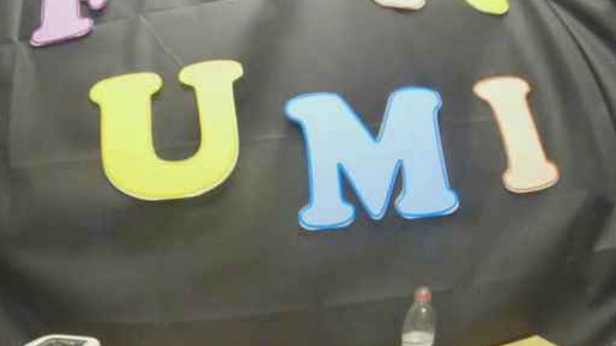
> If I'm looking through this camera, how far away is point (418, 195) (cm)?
84.4
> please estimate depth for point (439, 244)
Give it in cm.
83.0
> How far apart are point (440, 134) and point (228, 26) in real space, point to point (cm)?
57.6
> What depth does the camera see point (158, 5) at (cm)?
87.6
